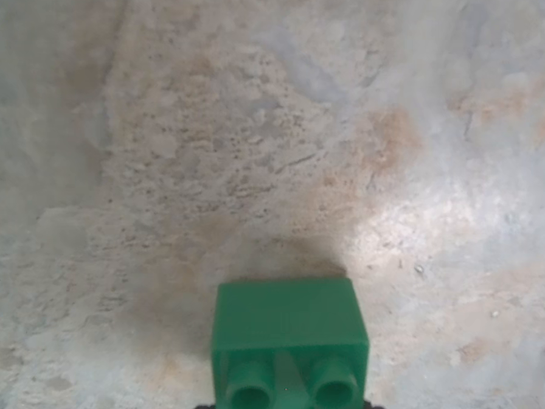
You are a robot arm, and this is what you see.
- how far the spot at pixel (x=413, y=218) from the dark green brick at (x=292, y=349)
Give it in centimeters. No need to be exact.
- approx 4 cm
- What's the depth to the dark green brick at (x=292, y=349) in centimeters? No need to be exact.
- It's about 8 cm away.
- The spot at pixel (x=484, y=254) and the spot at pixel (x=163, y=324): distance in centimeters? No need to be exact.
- Straight line: 8 cm.
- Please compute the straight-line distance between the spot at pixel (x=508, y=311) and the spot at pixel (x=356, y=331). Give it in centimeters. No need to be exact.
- 5 cm or so.
